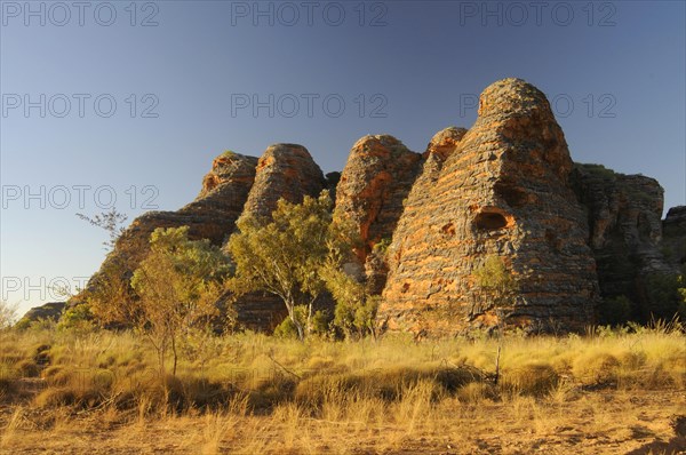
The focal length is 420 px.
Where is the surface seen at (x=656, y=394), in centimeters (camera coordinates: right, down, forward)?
(622, 332, 834)

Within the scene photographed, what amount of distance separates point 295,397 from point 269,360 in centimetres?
269

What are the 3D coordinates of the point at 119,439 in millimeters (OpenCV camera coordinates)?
(-3067, 2910, 5770)

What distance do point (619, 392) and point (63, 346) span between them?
50.7 ft

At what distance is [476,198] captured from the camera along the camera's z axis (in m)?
20.5

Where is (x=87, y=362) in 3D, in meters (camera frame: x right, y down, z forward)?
(-6.84, 3.63, 11.25)

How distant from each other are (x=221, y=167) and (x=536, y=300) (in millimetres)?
35302

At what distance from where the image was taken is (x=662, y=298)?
69.2 ft

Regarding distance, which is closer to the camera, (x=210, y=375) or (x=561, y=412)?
(x=561, y=412)

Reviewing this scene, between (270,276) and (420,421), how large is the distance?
17.3 meters

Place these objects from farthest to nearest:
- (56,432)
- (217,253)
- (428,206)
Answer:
(217,253) → (428,206) → (56,432)

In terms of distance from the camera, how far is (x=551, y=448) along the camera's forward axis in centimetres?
505

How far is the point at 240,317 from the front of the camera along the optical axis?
1147 inches

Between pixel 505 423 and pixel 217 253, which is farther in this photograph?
pixel 217 253

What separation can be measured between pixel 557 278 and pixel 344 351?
11.3m

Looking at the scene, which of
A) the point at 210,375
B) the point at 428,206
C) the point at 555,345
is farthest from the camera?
the point at 428,206

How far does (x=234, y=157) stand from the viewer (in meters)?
44.9

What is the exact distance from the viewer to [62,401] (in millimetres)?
7727

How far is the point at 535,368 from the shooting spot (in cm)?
951

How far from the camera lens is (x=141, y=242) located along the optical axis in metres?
9.24

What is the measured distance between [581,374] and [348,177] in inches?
1039

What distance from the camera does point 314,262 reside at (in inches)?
851

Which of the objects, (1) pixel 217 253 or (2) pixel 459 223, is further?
(1) pixel 217 253
